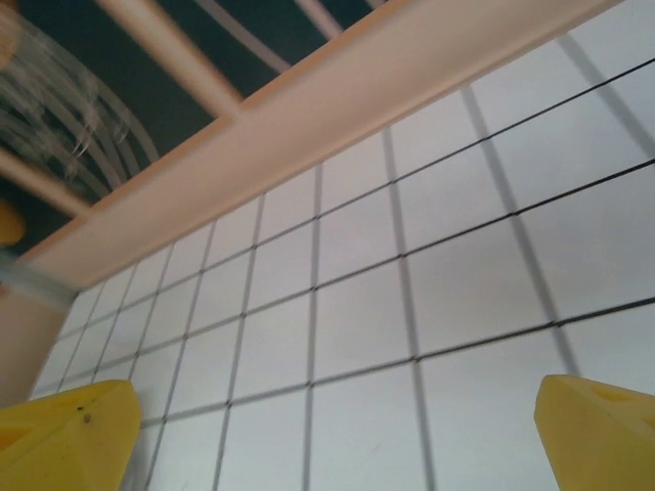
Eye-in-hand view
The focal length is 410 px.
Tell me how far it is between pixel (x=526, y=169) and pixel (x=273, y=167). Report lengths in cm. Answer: 35.2 centimetres
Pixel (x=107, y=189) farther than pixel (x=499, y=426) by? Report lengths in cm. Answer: 39.0 centimetres
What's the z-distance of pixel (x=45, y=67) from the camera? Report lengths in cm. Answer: 48.7 centimetres
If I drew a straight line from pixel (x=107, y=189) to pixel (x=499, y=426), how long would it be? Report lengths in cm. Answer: 63.4 centimetres
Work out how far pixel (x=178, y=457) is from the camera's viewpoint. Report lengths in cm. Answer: 39.6 centimetres
